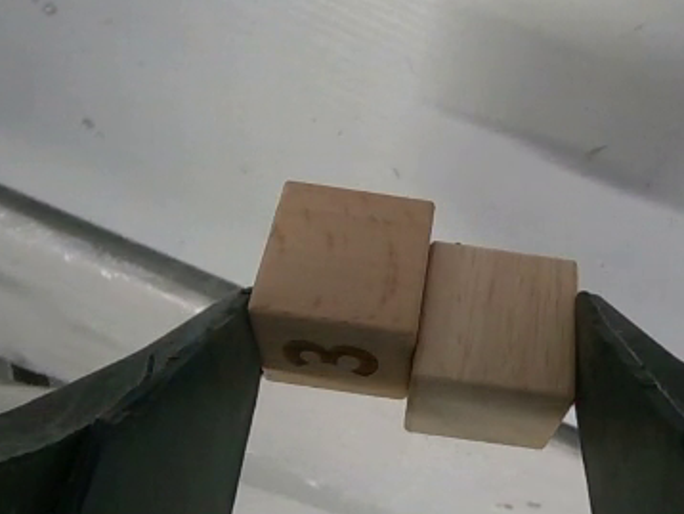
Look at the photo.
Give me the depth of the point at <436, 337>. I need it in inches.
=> 5.4 inches
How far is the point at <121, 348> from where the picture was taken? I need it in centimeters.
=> 32.4 centimeters
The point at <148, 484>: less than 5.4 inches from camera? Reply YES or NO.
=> YES
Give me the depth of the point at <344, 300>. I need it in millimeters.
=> 138 millimeters
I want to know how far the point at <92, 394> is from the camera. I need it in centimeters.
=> 10.0 centimeters
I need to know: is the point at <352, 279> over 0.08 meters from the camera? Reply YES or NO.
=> YES
